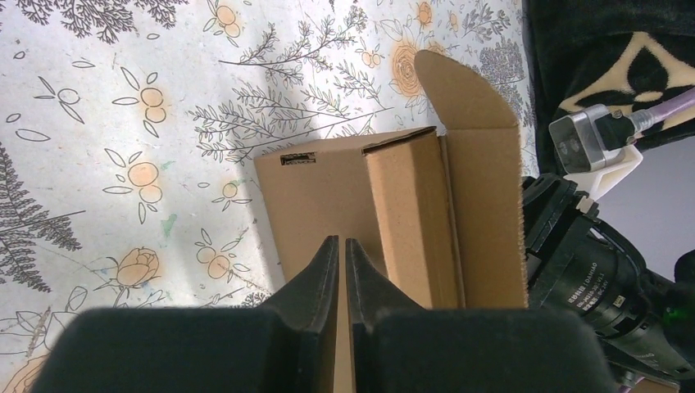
pixel [466, 20] observed depth ... 345 millimeters
pixel [211, 181] observed depth ... 186 millimeters
pixel [248, 358] observed depth ... 31 millimeters
pixel [233, 223] observed depth ... 195 millimeters
